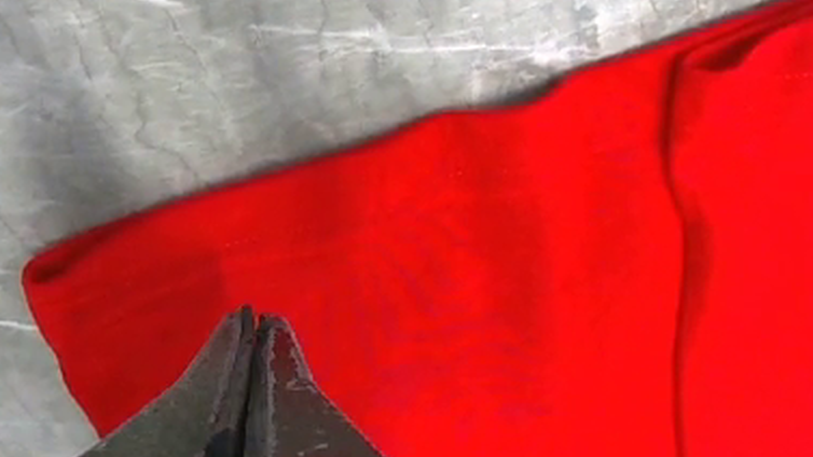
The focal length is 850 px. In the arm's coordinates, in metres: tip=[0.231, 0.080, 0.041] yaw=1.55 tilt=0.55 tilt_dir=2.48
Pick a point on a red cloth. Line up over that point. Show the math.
Red cloth: pixel (512, 270)
Spot straight below the gripper: (213, 254)
Gap right in the picture ≈ 0.072 m
Gap up in the picture ≈ -0.015 m
Picture right, in the arm's axes = (cos(yaw), sin(yaw)) = (cos(1.55), sin(1.55)) = (0.021, 1.000)
Picture up, in the arm's axes = (-sin(yaw), cos(yaw)) = (-1.000, 0.021)
Move = gap right × picture right + gap up × picture up = 0.072 × (0.021, 1.000) + (-0.015) × (-1.000, 0.021) = (0.017, 0.072) m
Target = tip + move = (0.231, 0.080) + (0.017, 0.072) = (0.248, 0.152) m
Length of the move = √(0.017² + 0.072²) = 0.074 m
Lined up before the move (within 0.02 m)? 0.074 ≥ 0.02, so no
